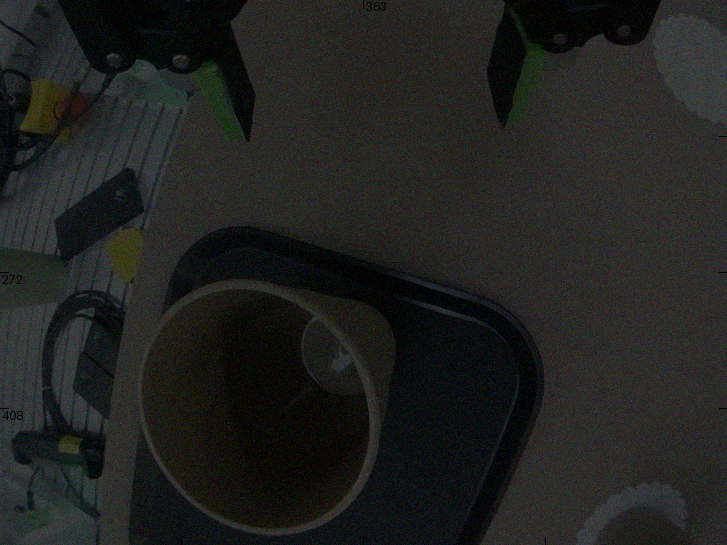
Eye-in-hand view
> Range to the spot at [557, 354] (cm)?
26.5
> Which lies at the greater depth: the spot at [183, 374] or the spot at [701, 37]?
spot at [701, 37]
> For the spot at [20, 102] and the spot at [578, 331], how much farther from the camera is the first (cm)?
17.6
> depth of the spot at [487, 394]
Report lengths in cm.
27.1
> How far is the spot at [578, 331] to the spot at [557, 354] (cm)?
2.0
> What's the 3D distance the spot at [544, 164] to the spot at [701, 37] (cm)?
18.1
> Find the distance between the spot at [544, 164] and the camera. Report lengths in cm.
26.7
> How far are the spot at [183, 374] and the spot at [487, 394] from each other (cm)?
18.4
